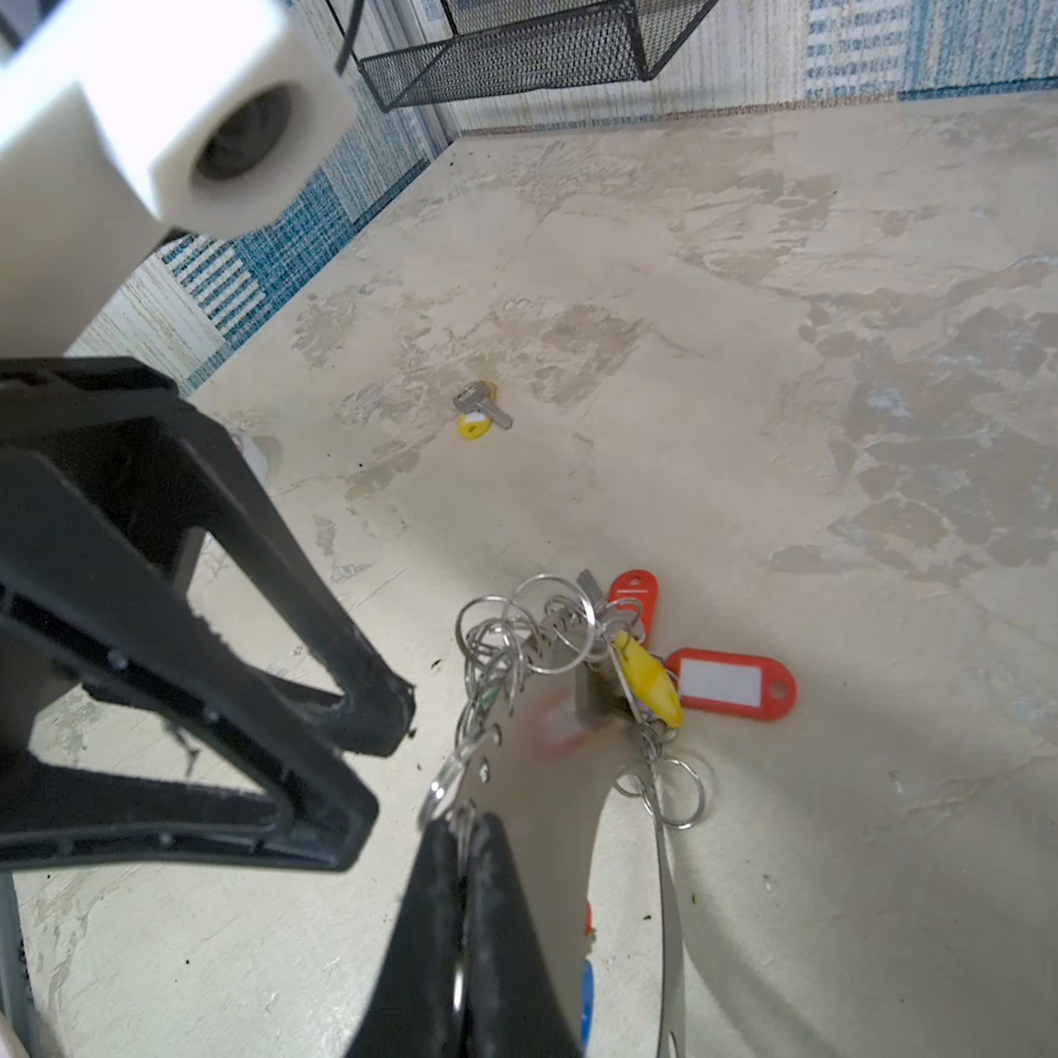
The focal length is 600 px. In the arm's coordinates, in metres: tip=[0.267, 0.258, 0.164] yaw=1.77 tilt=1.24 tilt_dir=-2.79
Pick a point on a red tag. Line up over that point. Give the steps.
Red tag: pixel (736, 685)
Spot straight below the gripper: (642, 985)
Gap right in the picture ~ 0.056 m
Gap up in the picture ~ 0.086 m
Picture right, in the arm's axes = (cos(yaw), sin(yaw)) = (cos(1.77), sin(1.77)) = (-0.198, 0.980)
Picture up, in the arm's axes = (-sin(yaw), cos(yaw)) = (-0.980, -0.198)
Move = gap right * picture right + gap up * picture up = 0.056 * (-0.198, 0.980) + 0.086 * (-0.980, -0.198) = (-0.095, 0.038) m
Goal = tip + move = (0.267, 0.258) + (-0.095, 0.038) = (0.172, 0.296) m
Length of the move = sqrt((-0.095)**2 + 0.038**2) = 0.102 m
Already lined up (within 0.02 m)? 0.102 >= 0.02, so no
